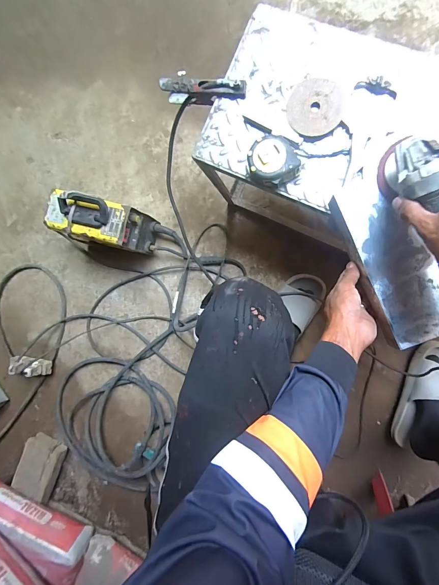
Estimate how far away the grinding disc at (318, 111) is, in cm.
51.1
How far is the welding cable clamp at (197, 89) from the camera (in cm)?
56.8
